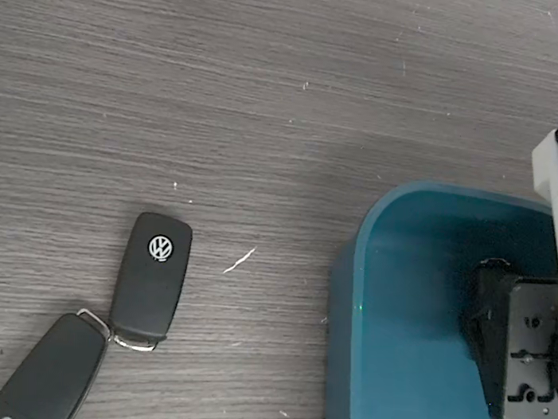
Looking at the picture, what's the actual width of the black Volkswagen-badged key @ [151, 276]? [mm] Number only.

33

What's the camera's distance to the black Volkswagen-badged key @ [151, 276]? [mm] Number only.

286

